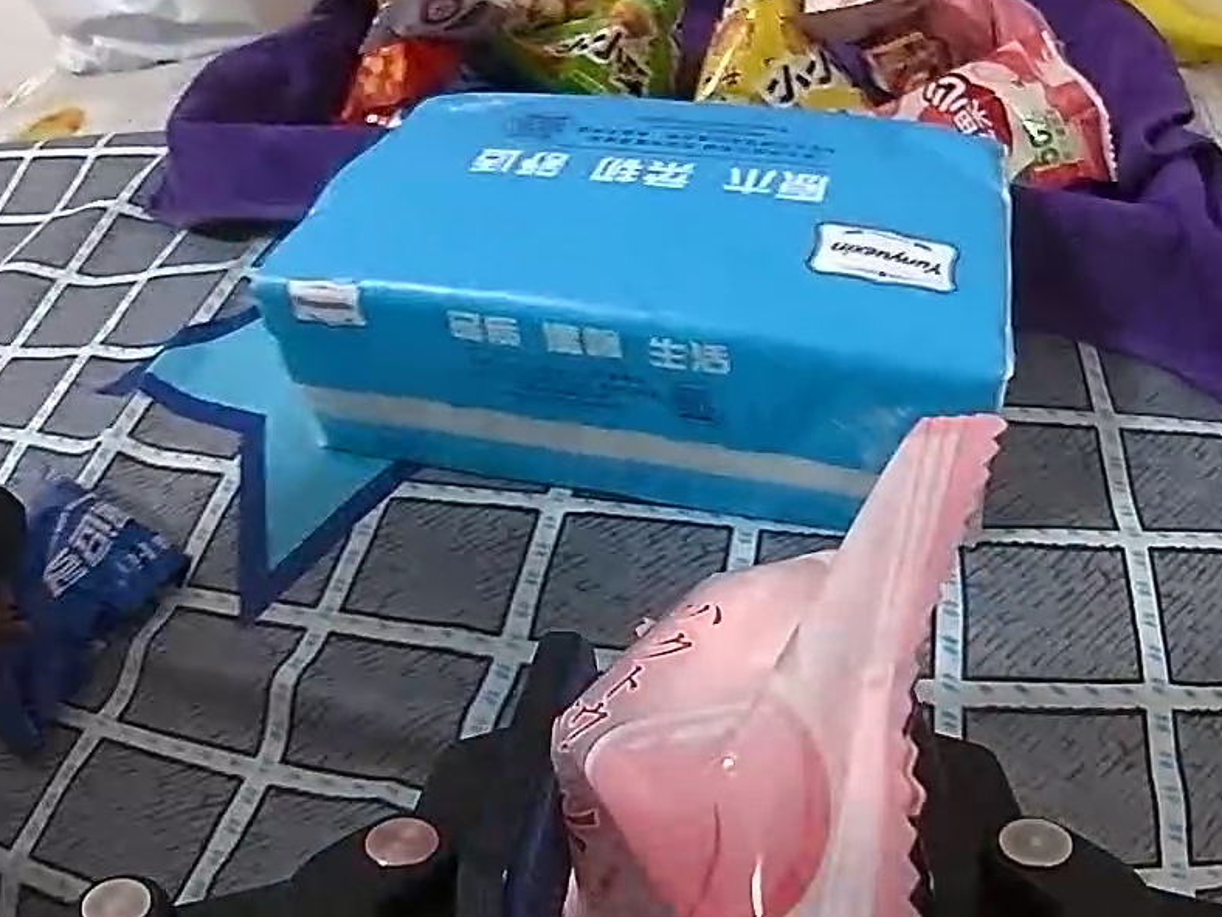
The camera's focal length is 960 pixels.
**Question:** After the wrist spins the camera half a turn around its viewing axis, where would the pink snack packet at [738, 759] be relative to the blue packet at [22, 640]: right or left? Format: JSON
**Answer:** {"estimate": "left"}

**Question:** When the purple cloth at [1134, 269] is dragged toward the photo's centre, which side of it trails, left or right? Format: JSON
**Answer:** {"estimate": "right"}

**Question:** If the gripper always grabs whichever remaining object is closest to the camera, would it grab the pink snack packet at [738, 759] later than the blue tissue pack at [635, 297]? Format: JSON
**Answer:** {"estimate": "no"}

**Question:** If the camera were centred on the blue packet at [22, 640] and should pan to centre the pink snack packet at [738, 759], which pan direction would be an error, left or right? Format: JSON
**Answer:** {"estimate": "left"}

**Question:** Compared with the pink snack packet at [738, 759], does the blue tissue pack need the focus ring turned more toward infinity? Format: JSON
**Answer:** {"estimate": "yes"}

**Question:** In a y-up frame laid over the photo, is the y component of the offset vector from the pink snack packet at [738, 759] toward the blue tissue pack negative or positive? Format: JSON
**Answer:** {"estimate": "positive"}

